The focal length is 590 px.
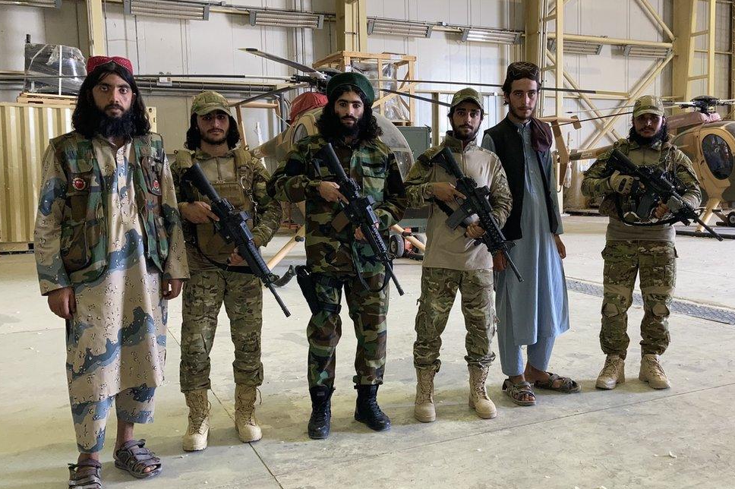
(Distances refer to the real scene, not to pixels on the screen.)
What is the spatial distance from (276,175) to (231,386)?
148cm

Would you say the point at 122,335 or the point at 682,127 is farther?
the point at 682,127

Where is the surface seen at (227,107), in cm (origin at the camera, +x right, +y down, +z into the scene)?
(-64, -62, 267)

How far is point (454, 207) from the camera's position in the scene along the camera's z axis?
2.99 meters

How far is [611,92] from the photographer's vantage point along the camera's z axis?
16890 millimetres

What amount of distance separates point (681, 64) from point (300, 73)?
11449 mm

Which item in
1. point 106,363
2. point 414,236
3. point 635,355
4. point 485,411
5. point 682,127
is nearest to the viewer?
point 106,363

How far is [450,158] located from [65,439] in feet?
7.68

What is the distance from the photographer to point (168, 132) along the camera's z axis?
12.6 m

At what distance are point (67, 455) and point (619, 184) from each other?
3.13 m

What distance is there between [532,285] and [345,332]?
201cm

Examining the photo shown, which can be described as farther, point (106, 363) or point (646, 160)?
point (646, 160)

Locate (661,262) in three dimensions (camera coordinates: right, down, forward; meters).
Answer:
(1.67, 0.10, 3.34)

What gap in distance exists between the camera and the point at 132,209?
239cm

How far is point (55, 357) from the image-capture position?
4203 millimetres

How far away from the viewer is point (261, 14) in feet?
43.0

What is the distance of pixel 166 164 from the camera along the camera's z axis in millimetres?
2548

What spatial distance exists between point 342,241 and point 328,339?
0.48 meters

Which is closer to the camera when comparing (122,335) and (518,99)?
(122,335)

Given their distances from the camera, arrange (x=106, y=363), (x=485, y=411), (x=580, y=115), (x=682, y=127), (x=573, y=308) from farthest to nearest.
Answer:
(x=580, y=115) > (x=682, y=127) > (x=573, y=308) > (x=485, y=411) > (x=106, y=363)

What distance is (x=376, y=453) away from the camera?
264 cm

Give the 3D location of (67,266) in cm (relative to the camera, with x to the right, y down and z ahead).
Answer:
(-116, 9, 227)

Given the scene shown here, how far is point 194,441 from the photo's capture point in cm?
270
